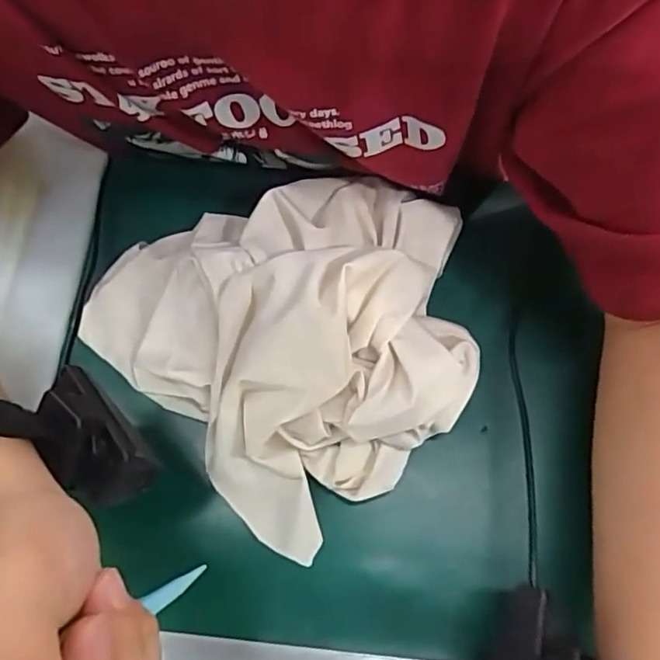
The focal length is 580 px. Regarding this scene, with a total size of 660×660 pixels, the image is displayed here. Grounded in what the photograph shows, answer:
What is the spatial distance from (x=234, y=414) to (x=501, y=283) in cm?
19.6

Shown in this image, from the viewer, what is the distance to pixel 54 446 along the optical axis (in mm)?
246

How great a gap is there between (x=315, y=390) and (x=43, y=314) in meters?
0.205

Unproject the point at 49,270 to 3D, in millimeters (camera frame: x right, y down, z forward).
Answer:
(-188, -40, 388)

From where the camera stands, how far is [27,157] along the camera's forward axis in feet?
1.262

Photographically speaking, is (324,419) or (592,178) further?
(324,419)

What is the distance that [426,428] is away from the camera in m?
0.315

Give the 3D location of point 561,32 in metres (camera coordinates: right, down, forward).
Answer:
(0.086, -0.111, 0.217)

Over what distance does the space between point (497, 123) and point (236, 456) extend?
222 millimetres

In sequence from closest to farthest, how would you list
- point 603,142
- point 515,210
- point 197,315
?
point 603,142 → point 197,315 → point 515,210

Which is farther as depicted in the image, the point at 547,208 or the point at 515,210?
the point at 515,210

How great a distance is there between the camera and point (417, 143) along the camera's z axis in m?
0.295

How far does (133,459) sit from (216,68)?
18.7 centimetres

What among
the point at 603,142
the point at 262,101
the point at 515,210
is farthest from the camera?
the point at 515,210

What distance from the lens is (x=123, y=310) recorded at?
1.179 feet

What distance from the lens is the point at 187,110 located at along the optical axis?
0.296m

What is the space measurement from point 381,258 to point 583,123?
116mm

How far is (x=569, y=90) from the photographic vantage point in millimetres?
231

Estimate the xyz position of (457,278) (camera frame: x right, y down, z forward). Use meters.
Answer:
(0.087, -0.035, 0.396)

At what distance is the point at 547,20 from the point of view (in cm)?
21.5

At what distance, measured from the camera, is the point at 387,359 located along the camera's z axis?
12.32 inches

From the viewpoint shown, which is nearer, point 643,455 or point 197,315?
point 643,455

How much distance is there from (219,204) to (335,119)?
0.159 meters
